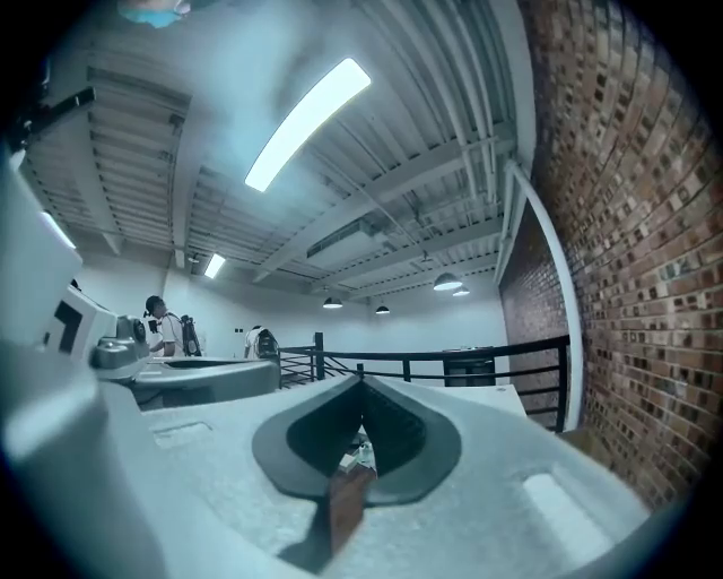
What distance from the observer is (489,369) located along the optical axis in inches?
206.35

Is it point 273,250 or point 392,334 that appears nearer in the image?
point 273,250

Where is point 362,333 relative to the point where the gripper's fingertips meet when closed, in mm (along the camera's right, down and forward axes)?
(-19, 1627, 6887)

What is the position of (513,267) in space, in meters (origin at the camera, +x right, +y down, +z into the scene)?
(3.005, -0.504, 2.746)

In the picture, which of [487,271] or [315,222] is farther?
[487,271]

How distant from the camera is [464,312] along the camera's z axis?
18.324 feet

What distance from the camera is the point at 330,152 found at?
1.499m

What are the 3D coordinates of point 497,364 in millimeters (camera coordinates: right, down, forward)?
(4885, 2609, 4983)

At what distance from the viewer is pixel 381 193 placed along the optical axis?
5.930 feet

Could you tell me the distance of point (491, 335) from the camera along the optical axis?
4955mm

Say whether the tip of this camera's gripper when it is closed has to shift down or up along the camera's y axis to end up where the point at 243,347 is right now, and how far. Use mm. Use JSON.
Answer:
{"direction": "down", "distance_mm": 1380}

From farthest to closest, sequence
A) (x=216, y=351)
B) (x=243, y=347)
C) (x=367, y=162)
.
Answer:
1. (x=243, y=347)
2. (x=216, y=351)
3. (x=367, y=162)

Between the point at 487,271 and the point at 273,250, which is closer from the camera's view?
the point at 273,250

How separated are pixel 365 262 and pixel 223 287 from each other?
376.6cm

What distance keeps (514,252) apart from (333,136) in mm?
3333

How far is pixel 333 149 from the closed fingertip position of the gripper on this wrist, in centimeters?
208.9

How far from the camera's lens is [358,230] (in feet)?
8.217

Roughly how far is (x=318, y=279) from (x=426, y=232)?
361.9cm

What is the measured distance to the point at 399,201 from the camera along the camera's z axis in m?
2.338

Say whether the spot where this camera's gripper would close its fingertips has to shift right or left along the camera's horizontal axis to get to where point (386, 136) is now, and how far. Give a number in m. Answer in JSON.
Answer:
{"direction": "right", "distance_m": 0.249}

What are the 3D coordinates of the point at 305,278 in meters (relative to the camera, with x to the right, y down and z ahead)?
(-1.836, -0.446, 5.331)

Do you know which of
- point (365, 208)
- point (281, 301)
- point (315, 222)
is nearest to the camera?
point (365, 208)

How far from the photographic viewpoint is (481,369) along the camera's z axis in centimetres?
543.0

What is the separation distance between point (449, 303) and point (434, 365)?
2.474m

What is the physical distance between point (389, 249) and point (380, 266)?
469 mm

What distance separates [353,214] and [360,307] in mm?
5198

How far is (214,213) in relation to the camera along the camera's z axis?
2017 millimetres
